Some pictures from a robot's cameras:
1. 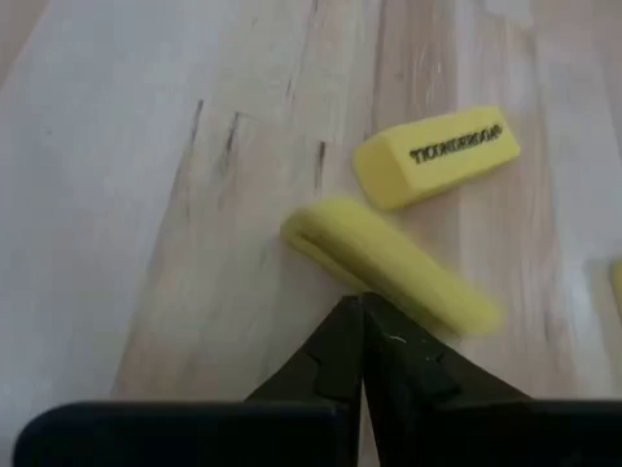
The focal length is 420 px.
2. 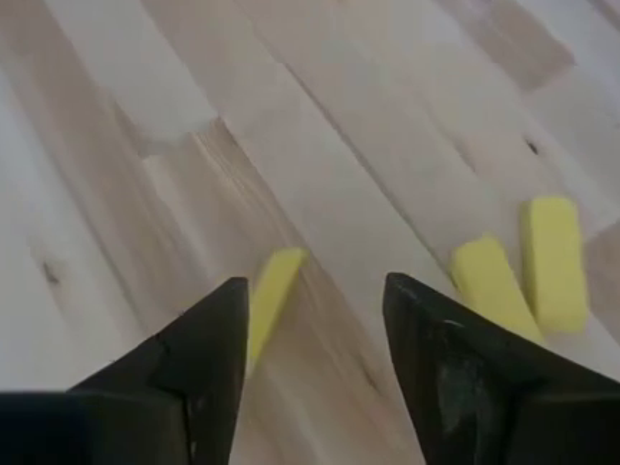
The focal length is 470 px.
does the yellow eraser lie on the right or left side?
right
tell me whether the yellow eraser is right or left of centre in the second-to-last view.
right
